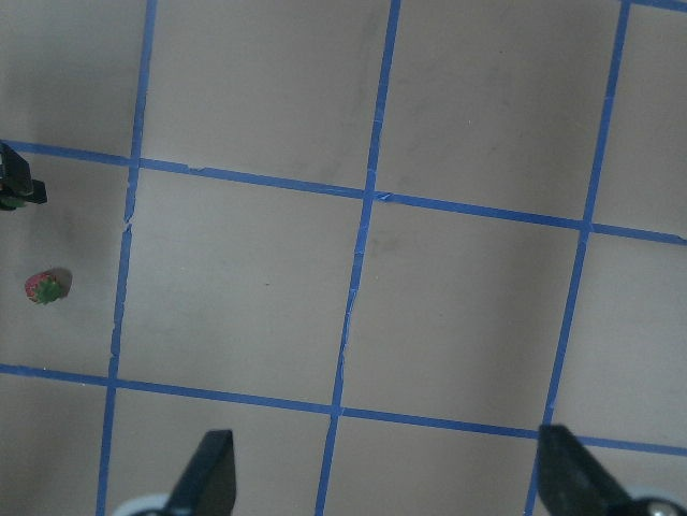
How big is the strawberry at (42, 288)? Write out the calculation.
True size ≈ 3.1 cm
Opposite edges: (36, 274), (49, 301)
Size in pixels = √((49 − 36)² + (301 − 274)²) = 30 px
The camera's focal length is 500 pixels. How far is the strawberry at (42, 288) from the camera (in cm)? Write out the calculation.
Distance = focal length × true size ÷ size in pixels = 500 × 3.1 ÷ 30 = 51.7 cm
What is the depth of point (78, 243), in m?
0.52
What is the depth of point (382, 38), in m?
0.51
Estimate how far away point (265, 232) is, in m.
0.53
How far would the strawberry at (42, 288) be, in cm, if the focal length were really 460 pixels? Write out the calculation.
Distance = focal length × true size ÷ size in pixels = 460 × 3.1 ÷ 30 = 47.5 cm
